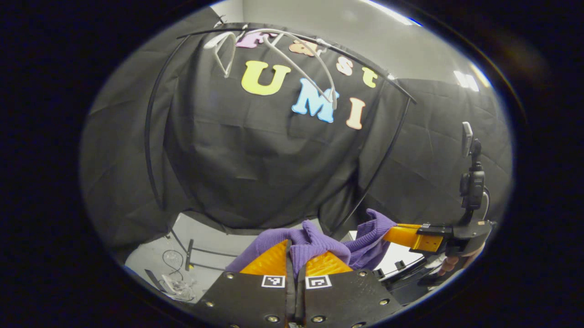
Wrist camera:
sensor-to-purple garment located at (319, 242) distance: 11.9cm
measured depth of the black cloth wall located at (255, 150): 94.2cm
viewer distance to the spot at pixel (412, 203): 71.5cm
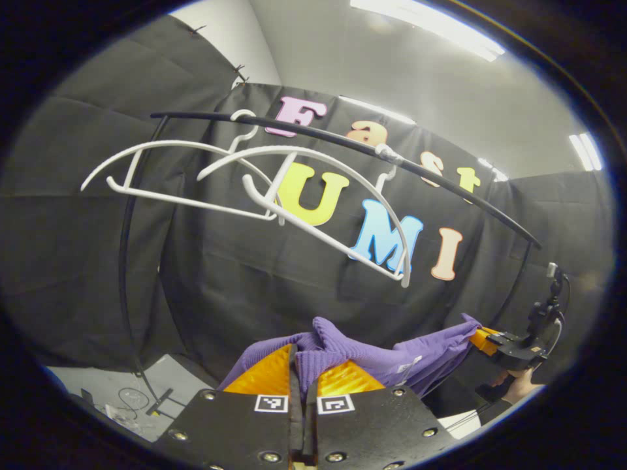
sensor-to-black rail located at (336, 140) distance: 28.6cm
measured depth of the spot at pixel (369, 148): 28.1cm
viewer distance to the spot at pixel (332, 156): 101.3cm
